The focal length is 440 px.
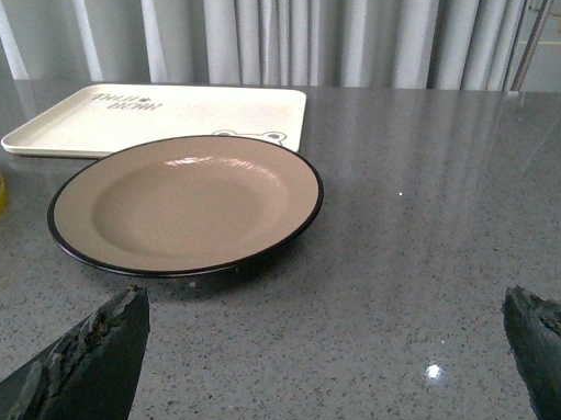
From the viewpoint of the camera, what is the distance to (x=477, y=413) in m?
0.248

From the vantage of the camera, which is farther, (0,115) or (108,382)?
(0,115)

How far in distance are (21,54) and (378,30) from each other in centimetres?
65.8

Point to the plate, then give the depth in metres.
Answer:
[188, 206], 0.405 metres

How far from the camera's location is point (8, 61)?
823 mm

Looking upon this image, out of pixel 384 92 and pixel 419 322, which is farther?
pixel 384 92

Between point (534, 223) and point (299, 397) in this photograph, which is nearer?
point (299, 397)

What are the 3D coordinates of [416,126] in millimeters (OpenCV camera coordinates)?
(198, -122, 632)

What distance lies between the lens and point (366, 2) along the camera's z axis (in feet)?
2.365

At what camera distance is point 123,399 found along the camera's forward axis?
90 mm

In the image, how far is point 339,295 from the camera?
332 mm

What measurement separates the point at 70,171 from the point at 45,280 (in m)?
0.197

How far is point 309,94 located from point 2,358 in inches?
23.92

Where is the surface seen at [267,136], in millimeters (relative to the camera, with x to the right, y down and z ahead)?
(-18, -100, 595)

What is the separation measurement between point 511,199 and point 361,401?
30.4 centimetres

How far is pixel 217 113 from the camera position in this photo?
0.670m

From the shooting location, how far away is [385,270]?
0.357 meters

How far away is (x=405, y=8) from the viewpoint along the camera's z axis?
0.735 metres
